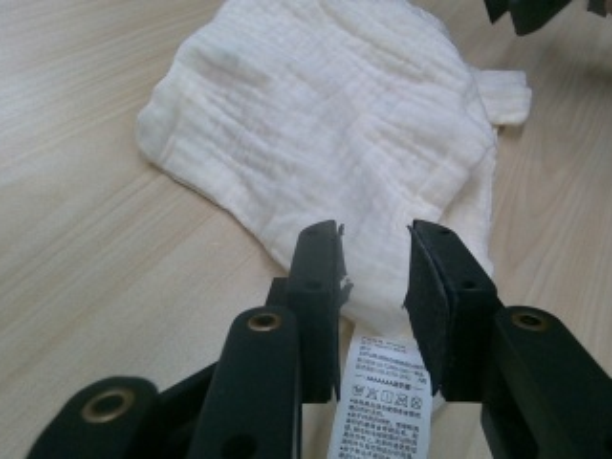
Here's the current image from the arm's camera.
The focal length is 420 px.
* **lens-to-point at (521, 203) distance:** 21.1 centimeters
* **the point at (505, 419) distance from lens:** 6.7 centimeters
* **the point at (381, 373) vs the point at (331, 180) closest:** the point at (381, 373)
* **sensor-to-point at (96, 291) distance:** 15.2 centimeters
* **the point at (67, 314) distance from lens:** 14.5 centimeters
